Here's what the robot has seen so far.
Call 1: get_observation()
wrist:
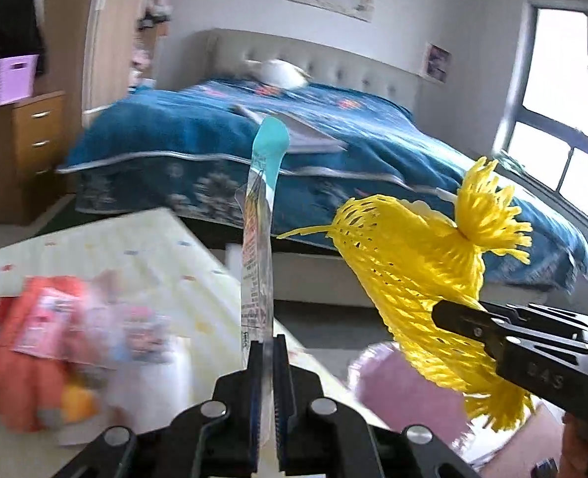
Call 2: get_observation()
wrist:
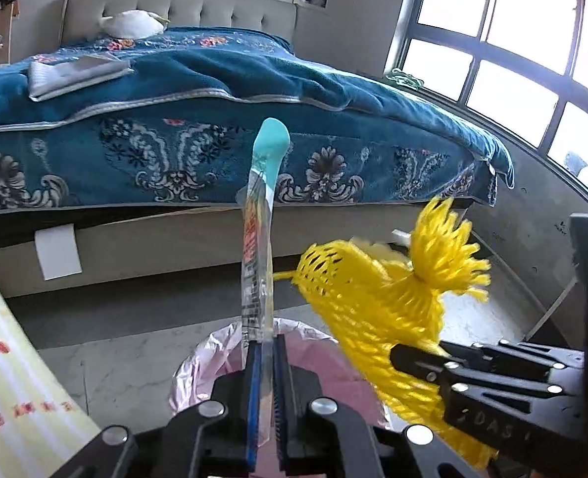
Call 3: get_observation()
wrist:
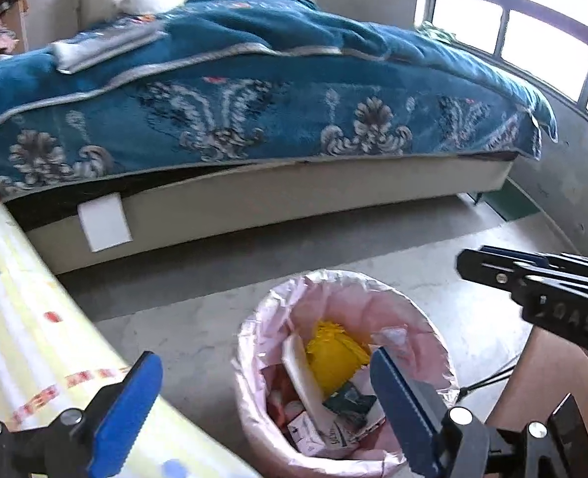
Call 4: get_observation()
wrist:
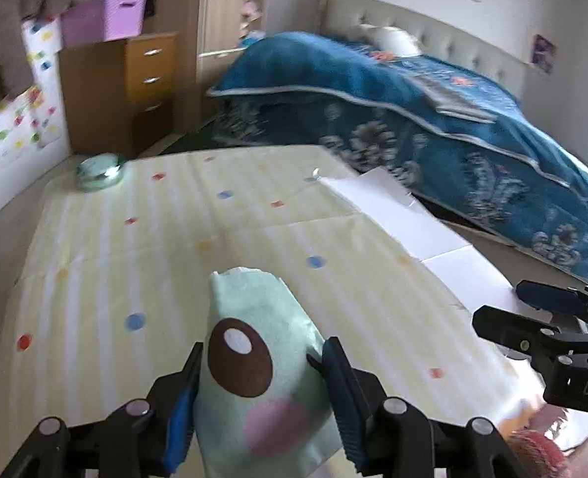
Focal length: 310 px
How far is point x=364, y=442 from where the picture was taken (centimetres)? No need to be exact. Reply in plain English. In camera coordinates, point x=364, y=442 has a depth of 6 cm.
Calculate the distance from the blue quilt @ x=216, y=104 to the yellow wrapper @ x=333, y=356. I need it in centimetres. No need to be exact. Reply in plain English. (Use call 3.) Between the blue quilt @ x=216, y=104 and the yellow wrapper @ x=333, y=356, the distance is 41 cm.
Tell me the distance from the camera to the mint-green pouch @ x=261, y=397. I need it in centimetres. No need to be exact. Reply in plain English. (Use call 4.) Seen from the camera, the mint-green pouch @ x=261, y=397 lies at a depth of 9 cm.
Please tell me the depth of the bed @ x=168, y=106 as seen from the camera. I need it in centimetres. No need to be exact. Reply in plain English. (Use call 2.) The camera's distance to the bed @ x=168, y=106 comes out to 38 cm.
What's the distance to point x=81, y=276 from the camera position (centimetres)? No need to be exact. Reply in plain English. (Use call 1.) The distance between the lens and point x=81, y=276 is 30 cm.
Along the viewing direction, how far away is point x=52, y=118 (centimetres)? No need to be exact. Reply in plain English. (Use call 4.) The camera sees point x=52, y=118 at a depth of 102 cm.
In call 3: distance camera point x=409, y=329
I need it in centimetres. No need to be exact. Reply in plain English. Point x=409, y=329 is at a depth of 38 cm.
